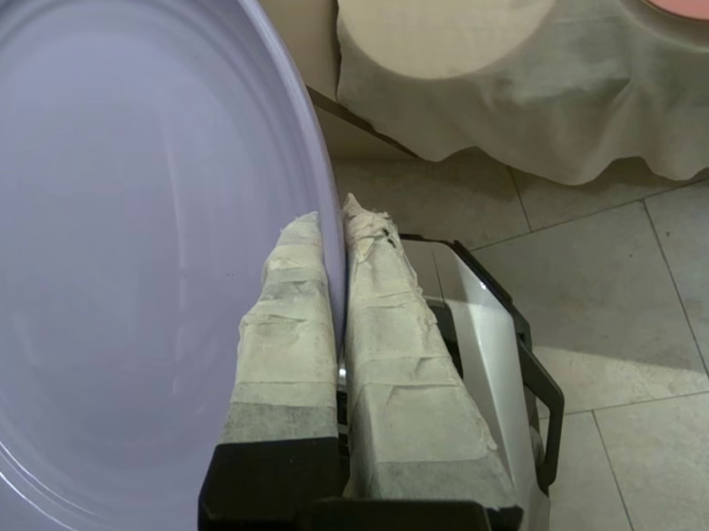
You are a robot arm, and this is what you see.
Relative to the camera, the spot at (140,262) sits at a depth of 0.170 m.
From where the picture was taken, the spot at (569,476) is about 1.044 m away.
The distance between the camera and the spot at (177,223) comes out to 0.163 m.
